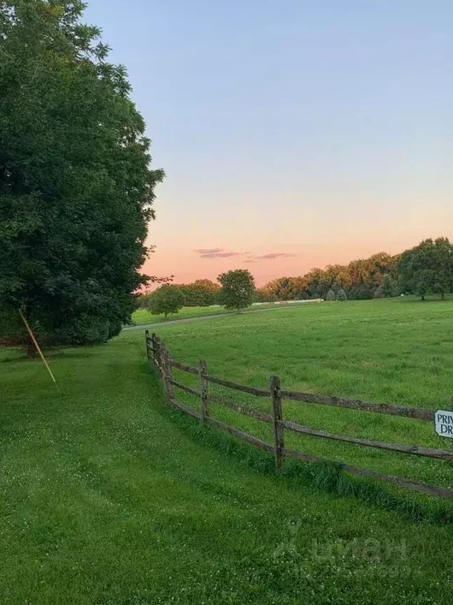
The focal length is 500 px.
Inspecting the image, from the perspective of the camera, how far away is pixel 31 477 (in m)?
8.62

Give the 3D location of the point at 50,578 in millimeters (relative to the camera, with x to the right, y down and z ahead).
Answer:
(-1911, 2980, 5321)

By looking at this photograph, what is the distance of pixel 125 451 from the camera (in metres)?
10.00

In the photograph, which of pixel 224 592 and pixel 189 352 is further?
pixel 189 352

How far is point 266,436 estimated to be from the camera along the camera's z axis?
395 inches

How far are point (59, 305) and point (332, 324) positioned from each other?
83.7ft

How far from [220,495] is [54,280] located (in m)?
10.3

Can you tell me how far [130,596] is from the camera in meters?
4.88

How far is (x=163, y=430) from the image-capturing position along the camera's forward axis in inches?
450

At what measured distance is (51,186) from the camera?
532 inches

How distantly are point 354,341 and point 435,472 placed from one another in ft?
63.3

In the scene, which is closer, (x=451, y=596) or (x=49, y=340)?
(x=451, y=596)

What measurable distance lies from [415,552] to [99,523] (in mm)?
3972

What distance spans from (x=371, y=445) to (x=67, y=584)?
13.6 ft

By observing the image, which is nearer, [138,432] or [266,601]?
[266,601]

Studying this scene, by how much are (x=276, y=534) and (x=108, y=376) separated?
16685 mm

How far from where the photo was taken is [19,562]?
5.70 metres

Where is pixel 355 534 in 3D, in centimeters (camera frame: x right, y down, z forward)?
(153, 276, 588)

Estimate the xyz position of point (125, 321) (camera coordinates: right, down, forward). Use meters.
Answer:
(-4.57, 0.85, 22.30)

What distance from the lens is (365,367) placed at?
18.6 meters

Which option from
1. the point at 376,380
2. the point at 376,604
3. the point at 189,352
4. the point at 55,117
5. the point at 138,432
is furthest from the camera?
the point at 189,352

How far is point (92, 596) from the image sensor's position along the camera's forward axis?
4.90 metres

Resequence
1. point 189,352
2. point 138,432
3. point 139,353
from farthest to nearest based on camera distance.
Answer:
point 139,353
point 189,352
point 138,432
